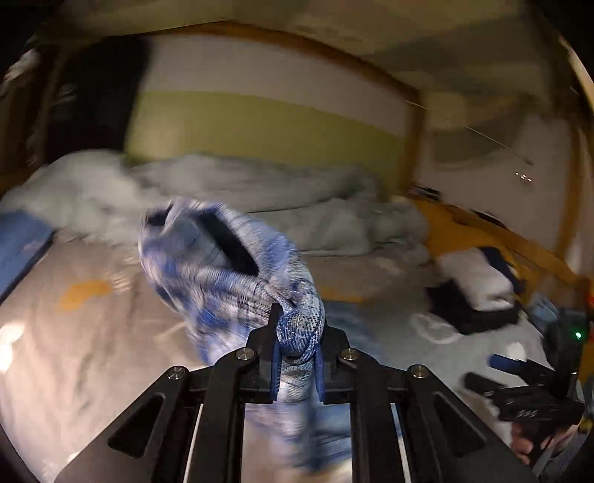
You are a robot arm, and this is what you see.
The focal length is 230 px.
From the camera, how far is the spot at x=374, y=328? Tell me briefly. From the lens, the spot at x=374, y=328 is about 42.4 centimetres away.
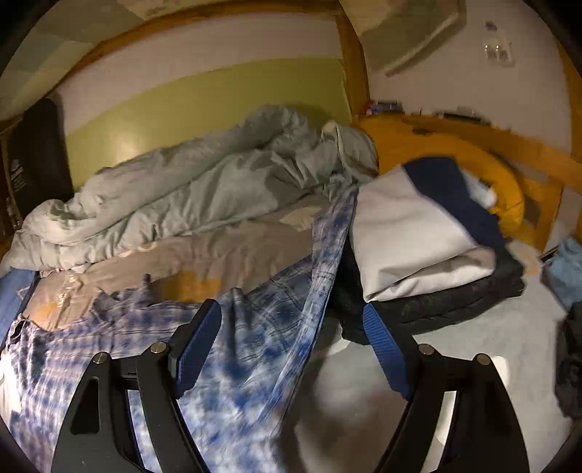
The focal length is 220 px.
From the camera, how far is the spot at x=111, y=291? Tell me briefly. From the lens, the spot at x=111, y=291 is about 42.3 centimetres away.
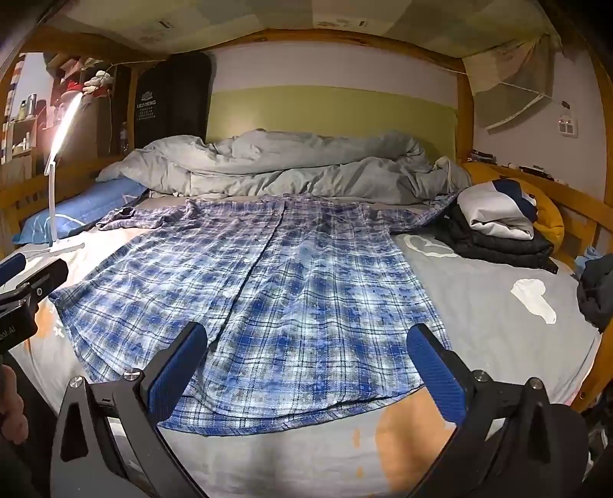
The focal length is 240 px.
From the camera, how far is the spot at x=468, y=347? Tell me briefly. From the lens, the spot at x=468, y=347 is about 21.6 centimetres away.
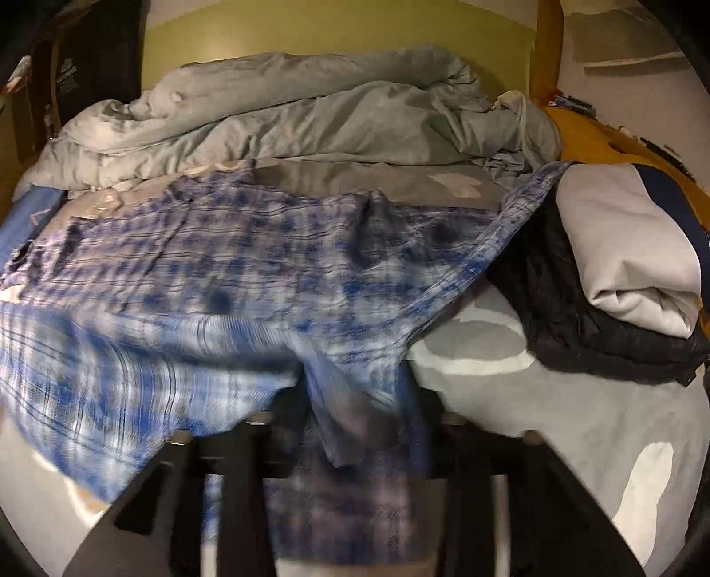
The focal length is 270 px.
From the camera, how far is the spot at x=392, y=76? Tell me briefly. From the lens, the spot at x=392, y=76 is about 48.3 centimetres away.
